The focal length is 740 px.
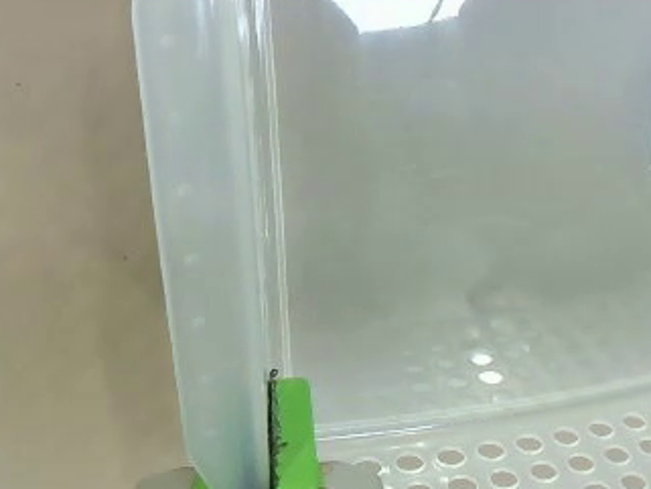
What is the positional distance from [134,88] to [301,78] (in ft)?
0.13

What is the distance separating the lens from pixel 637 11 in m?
0.18

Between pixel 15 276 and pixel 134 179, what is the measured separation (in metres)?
0.04

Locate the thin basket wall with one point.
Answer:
[207, 220]

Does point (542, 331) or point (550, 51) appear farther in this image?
point (542, 331)

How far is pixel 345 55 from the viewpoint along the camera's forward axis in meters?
0.17

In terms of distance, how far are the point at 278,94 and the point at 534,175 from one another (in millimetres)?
74

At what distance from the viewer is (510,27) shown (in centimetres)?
17.7

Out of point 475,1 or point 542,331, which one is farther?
point 542,331

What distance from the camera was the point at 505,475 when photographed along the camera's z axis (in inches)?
7.93

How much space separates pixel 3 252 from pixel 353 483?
119 millimetres

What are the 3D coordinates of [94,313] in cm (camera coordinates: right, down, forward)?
(-6.2, 1.9, 19.3)

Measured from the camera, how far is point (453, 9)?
17.4 centimetres

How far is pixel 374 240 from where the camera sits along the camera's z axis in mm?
197

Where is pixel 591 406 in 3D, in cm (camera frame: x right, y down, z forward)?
(8.7, 5.2, 22.5)

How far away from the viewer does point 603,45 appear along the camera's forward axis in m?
0.18

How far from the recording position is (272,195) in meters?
0.19
